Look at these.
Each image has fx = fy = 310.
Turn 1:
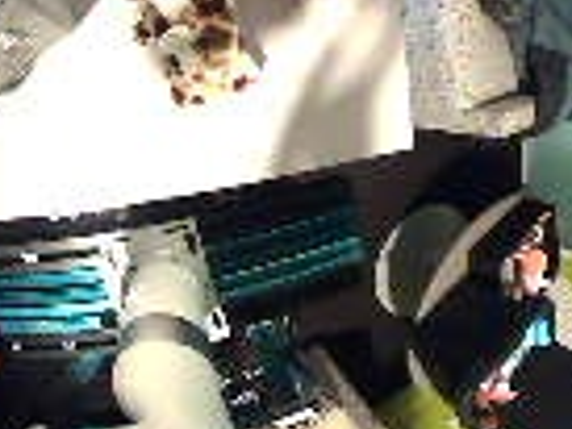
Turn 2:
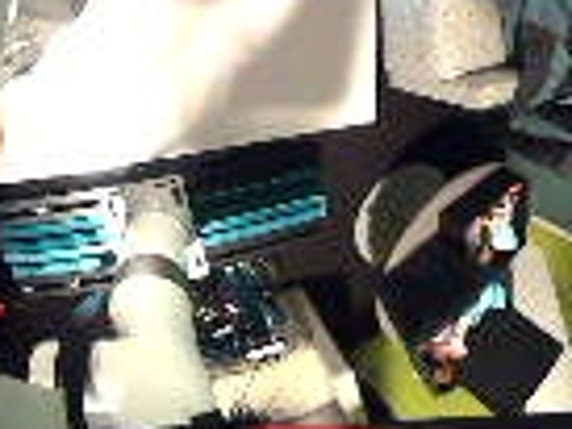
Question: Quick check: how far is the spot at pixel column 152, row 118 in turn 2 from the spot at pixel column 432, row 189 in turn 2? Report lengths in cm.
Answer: 156.9 cm

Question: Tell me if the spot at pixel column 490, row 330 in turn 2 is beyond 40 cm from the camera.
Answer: yes

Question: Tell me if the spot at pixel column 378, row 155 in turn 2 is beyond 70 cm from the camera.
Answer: yes

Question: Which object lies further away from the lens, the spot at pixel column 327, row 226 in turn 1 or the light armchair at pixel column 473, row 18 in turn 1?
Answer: the light armchair at pixel column 473, row 18 in turn 1

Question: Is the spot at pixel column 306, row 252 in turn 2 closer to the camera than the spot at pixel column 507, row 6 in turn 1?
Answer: no

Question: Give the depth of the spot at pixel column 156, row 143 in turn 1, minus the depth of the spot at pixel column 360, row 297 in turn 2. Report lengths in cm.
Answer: -150.5 cm

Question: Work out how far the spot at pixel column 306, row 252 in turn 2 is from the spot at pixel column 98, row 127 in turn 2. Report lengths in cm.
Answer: 125.3 cm

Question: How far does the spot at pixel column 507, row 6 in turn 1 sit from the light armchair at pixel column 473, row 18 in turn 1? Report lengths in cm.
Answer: 12.5 cm

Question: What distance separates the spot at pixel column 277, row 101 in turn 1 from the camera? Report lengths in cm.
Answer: 36.1 cm

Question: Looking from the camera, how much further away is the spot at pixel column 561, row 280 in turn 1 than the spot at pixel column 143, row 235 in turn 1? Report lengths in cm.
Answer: 109.1 cm

